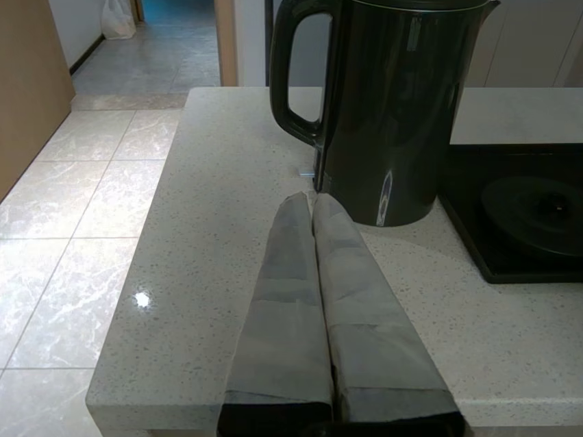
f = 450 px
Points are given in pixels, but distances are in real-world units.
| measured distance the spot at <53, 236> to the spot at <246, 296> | 5.5 ft |
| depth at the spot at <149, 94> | 10.1 ft |
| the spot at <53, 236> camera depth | 5.9 ft |
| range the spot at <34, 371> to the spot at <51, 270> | 1.5 ft |
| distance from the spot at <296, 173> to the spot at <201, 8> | 16.7 ft |
